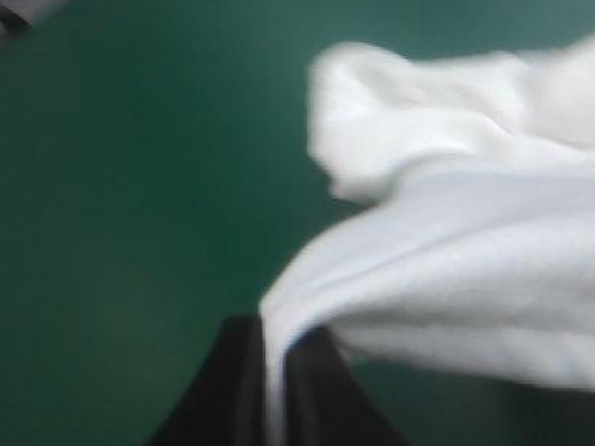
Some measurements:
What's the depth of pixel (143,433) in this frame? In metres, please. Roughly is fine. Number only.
0.45
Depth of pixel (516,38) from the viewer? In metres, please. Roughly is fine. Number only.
0.44
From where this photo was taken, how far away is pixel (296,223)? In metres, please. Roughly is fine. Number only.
0.46
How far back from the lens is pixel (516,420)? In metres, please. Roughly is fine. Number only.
0.38
